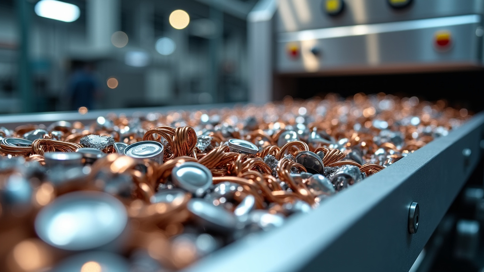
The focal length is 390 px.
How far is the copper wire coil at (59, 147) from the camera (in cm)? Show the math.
Edge pixels: (31, 147), (82, 147)
Physical span ≈ 8.6 cm
Apparent span = 82 - 31 = 51 px
Distance = focal length · physical span / apparent span = 390 · 8.6 / 51 = 65.8 cm
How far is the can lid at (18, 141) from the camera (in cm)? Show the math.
Edge pixels: (1, 141), (32, 143)
Physical span ≈ 5.6 cm
Apparent span = √((32 - 1)² + (143 - 141)²) = 31 px
Distance = focal length · physical span / apparent span = 390 · 5.6 / 31 = 70.5 cm
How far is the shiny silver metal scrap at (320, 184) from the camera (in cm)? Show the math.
Edge pixels: (306, 184), (332, 184)
Physical span ≈ 3.3 cm
Apparent span = 332 - 306 = 26 px
Distance = focal length · physical span / apparent span = 390 · 3.3 / 26 = 49.5 cm
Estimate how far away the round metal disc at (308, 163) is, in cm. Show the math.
Edge pixels: (298, 152), (323, 173)
Physical span ≈ 5.4 cm
Apparent span = √((323 - 298)² + (173 - 152)²) = 33 px
Distance = focal length · physical span / apparent span = 390 · 5.4 / 33 = 63.8 cm
